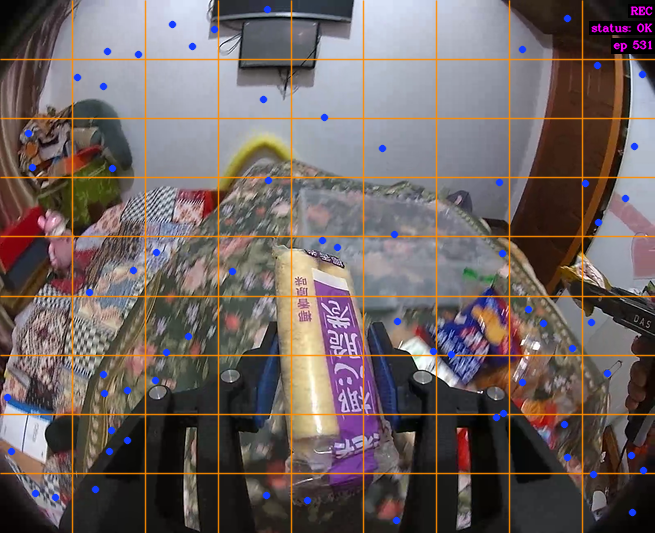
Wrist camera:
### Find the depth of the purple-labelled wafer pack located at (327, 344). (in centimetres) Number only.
9.5

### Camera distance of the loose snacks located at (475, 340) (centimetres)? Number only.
19.6

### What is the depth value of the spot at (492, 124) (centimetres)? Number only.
134.3

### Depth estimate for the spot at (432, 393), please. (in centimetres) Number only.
6.8

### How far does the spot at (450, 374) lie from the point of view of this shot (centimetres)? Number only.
18.5

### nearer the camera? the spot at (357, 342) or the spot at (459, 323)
spot at (357, 342)

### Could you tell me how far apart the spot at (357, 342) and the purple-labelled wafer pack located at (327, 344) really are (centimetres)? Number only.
1.5

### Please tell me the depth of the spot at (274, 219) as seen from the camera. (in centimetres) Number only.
41.2

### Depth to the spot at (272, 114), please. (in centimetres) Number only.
117.5

